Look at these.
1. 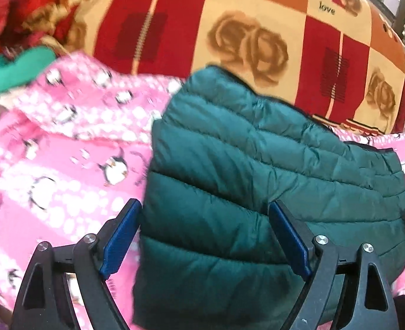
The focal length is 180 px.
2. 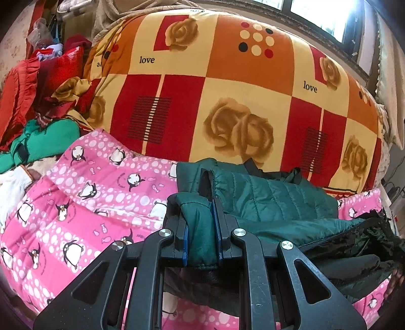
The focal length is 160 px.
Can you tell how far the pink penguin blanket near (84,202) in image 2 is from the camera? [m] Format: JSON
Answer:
{"value_m": 0.263}
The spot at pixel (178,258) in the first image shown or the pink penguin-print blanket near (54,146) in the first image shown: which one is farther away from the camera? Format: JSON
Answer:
{"value": "pink penguin-print blanket near (54,146) in the first image shown"}
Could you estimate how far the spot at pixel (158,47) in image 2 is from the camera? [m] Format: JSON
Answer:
{"value_m": 0.371}
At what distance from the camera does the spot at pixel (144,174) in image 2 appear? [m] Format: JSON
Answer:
{"value_m": 0.358}
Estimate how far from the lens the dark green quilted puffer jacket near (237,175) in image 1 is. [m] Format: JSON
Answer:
{"value_m": 0.129}
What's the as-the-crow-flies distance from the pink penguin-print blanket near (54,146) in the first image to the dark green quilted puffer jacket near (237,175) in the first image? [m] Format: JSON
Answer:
{"value_m": 0.279}
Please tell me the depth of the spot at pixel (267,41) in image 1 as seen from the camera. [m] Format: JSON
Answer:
{"value_m": 0.339}
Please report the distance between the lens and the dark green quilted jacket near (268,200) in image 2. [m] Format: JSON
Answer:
{"value_m": 0.285}
